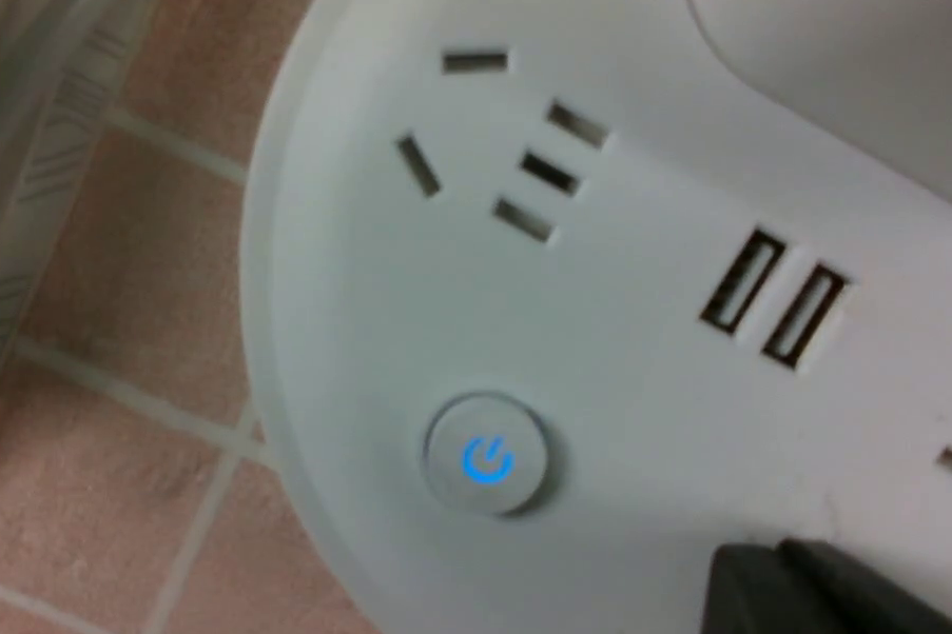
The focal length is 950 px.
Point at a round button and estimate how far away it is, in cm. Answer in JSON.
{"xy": [487, 440], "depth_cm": 11.8}
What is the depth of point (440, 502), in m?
0.121
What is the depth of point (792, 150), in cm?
11.2
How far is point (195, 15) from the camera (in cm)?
14.1
